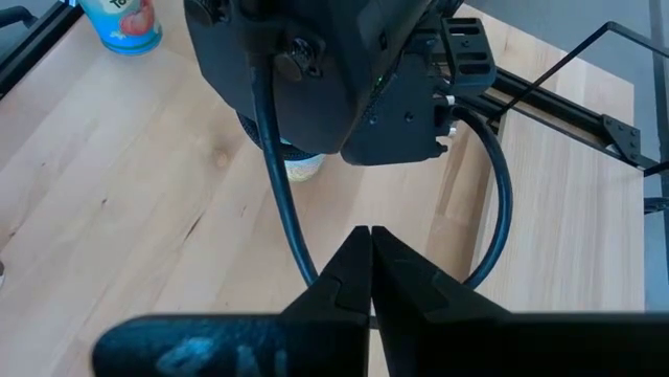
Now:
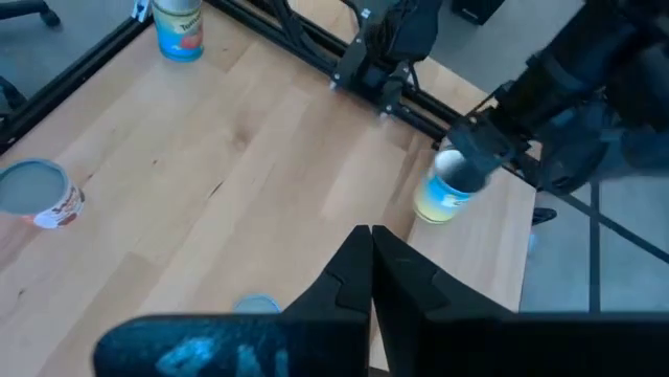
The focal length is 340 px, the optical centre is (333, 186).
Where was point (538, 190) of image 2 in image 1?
[645, 172]
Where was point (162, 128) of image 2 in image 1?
[112, 150]
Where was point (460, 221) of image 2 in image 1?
[542, 233]
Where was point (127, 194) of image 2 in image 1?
[67, 252]
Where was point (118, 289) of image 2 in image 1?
out of view
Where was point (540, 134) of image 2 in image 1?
moved
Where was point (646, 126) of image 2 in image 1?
moved
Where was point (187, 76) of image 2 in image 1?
[142, 73]
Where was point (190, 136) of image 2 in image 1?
[152, 157]
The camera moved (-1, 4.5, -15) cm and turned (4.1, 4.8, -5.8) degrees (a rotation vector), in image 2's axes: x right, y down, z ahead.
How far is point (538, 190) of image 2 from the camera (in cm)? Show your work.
In image 1: (645, 172)
Lens distortion: small
Without the rotation = (645, 172) rotated by (-4.1, -4.8, 5.8) degrees = (596, 225)
Parallax in x = 596 - 538 = 58 px
Pixels from centre = 596 - 333 = 263 px
Depth = (focal length × move right - pixels from centre × move ahead) / parallax = (340 × (-1) - 263 × (-15)) / 58 = (-340 - (-3945)) / 58 = 3605 / 58 = 62.2 cm
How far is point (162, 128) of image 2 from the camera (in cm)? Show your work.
In image 1: (112, 150)
Lens distortion: small
Without the rotation = (112, 150) rotated by (-4.1, -4.8, 5.8) degrees = (75, 148)
Parallax in x = 75 - 162 = -87 px
Pixels from centre = 75 - 333 = -258 px
Depth = (focal length × move right - pixels from centre × move ahead) / parallax = (340 × (-1) - (-258) × (-15)) / (-87) = (-340 - 3870) / (-87) = -4210 / (-87) = 48.4 cm
